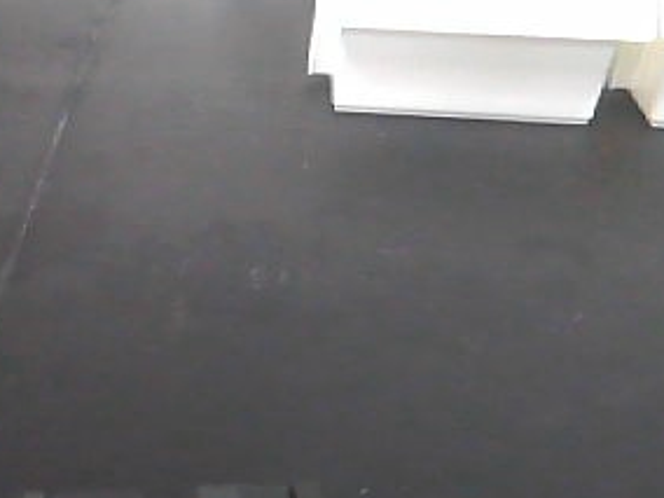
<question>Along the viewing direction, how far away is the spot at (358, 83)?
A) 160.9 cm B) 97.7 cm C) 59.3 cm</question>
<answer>C</answer>
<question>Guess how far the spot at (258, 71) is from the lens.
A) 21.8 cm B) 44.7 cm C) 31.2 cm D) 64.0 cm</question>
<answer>D</answer>
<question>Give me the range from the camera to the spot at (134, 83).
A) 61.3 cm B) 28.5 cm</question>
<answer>A</answer>
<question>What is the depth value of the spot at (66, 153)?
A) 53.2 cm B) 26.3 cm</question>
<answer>A</answer>
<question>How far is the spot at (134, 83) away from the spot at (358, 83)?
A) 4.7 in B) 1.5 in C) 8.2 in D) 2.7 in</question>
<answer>A</answer>
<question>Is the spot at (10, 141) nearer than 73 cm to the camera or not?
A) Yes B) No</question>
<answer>A</answer>
